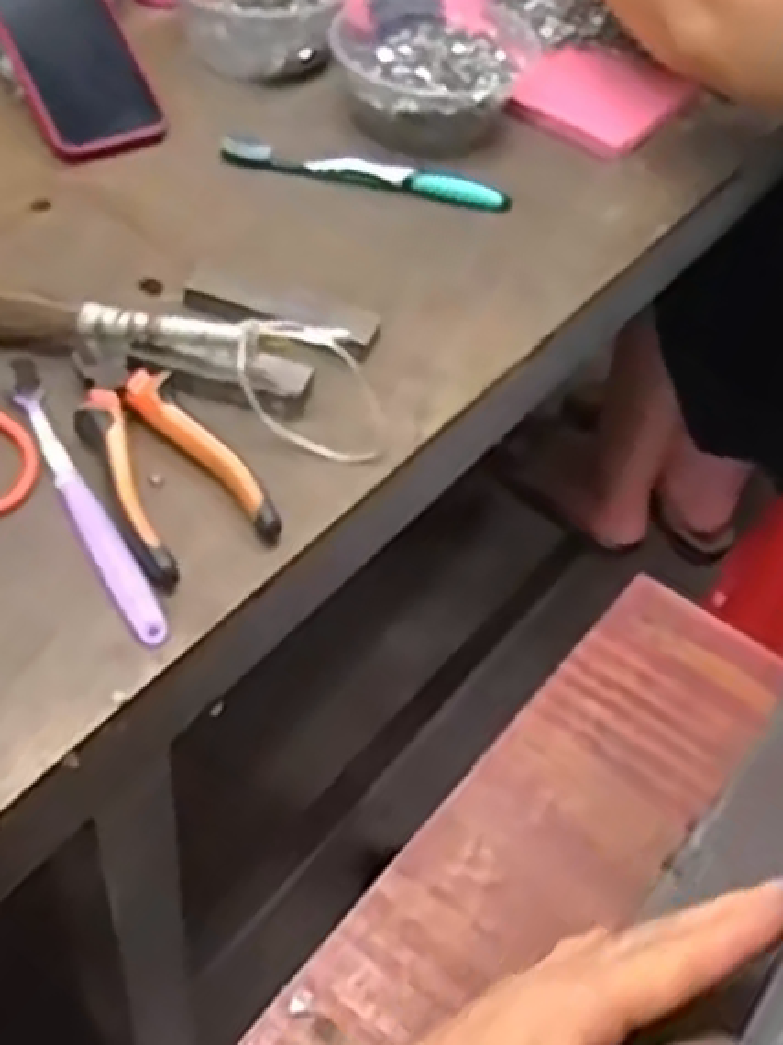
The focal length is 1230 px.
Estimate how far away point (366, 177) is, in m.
0.779
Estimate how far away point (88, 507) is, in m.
0.579
